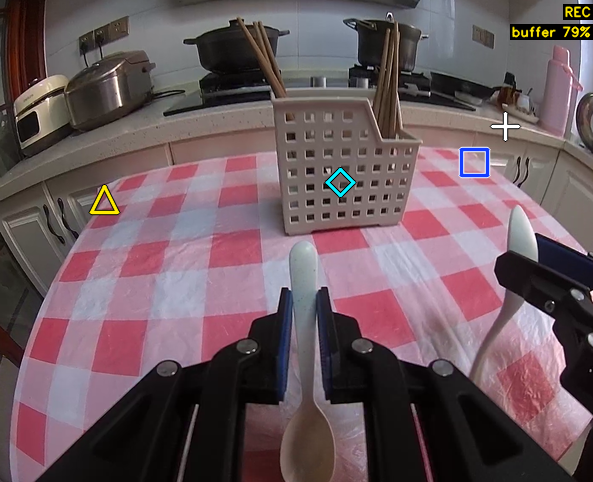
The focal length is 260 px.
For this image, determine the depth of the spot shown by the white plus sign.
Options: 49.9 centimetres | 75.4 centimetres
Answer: 49.9 centimetres
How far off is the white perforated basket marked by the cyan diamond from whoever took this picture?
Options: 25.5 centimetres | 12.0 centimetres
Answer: 25.5 centimetres
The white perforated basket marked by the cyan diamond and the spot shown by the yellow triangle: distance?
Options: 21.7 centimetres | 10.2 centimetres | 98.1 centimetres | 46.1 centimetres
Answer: 46.1 centimetres
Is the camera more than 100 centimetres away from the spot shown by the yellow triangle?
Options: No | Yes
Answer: No
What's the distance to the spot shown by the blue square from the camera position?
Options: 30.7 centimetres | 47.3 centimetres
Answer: 47.3 centimetres
